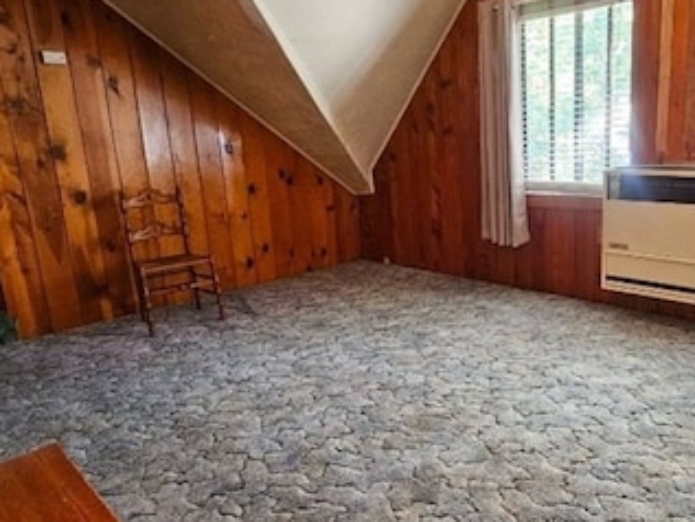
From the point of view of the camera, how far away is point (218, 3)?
2891 mm

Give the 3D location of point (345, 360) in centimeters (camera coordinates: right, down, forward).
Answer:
(2, 47, 273)

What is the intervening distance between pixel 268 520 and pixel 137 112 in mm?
2819

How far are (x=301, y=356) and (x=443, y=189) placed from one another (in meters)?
1.74

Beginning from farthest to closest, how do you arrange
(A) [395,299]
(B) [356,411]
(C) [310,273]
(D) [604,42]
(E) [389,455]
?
(C) [310,273]
(A) [395,299]
(D) [604,42]
(B) [356,411]
(E) [389,455]

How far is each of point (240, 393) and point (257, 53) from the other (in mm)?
1778

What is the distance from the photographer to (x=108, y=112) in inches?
143

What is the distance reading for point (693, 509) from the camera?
1.40 metres

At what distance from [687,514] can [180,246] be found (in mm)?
3337

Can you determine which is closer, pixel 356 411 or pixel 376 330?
pixel 356 411

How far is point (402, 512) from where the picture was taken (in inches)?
62.2

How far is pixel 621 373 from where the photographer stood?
225 cm

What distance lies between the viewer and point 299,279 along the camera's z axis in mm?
4373

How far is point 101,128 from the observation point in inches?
143

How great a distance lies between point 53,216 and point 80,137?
0.46 meters

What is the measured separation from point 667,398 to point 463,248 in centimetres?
211

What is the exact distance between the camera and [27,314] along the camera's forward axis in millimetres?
3477

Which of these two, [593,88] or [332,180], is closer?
[593,88]

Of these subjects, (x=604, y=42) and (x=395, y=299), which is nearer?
(x=604, y=42)

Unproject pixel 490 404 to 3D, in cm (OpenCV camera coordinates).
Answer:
(56, 55, 213)

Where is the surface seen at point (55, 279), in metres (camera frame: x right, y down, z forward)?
(-1.57, 0.11, 3.56)

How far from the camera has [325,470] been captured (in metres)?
1.84

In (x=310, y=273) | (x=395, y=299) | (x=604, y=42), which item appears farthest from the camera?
(x=310, y=273)
